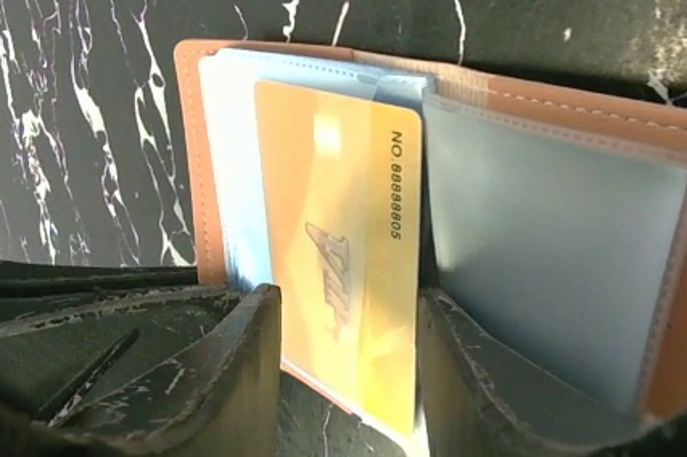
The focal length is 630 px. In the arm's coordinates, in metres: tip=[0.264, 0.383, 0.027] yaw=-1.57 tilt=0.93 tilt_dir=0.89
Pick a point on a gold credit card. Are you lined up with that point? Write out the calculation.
Gold credit card: at (340, 158)
Spot straight below the gripper: (362, 299)
Gap right in the image ≈ -0.004 m
Gap up in the image ≈ 0.034 m
Image right, in the arm's axes = (cos(yaw), sin(yaw)) = (cos(-1.57), sin(-1.57)) = (0.001, -1.000)
Image up, in the arm's axes = (-sin(yaw), cos(yaw)) = (1.000, 0.001)
Move = gap right × image right + gap up × image up = -0.004 × (0.001, -1.000) + 0.034 × (1.000, 0.001) = (0.034, 0.004) m
New position = tip + move = (0.264, 0.383) + (0.034, 0.004) = (0.298, 0.387) m
Distance to move = √(0.034² + 0.004²) = 0.034 m
Lined up (within 0.02 m)? 0.034 ≥ 0.02, so no
